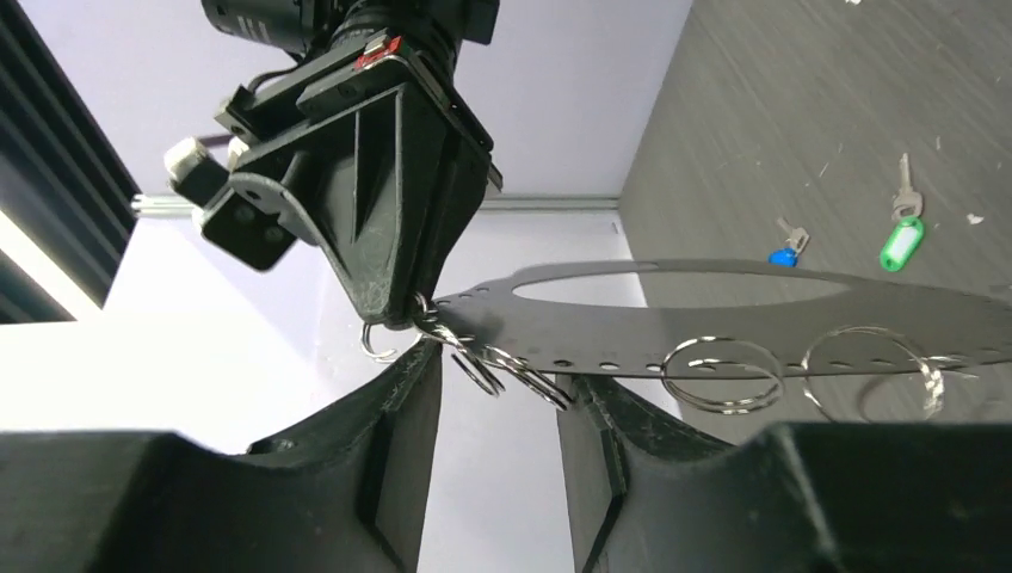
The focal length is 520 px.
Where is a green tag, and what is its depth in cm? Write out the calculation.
Position in the image: (908, 233)
Opposite edges: (885, 269), (918, 219)
Size in the image = √((918 - 885)² + (269 - 219)²) = 60 px
Physical size ≈ 4.6 cm
Distance from the camera = focal length · physical size / size in the image = 520 · 4.6 / 60 = 39.9 cm
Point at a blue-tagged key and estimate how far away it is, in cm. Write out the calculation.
Position in the image: (785, 257)
Opposite edges: (784, 265), (794, 227)
Size in the image = √((794 - 784)² + (265 - 227)²) = 39 px
Physical size ≈ 4.1 cm
Distance from the camera = focal length · physical size / size in the image = 520 · 4.1 / 39 = 54.7 cm
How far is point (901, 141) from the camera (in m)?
0.409
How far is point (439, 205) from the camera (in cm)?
16.7
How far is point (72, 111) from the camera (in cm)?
179.4
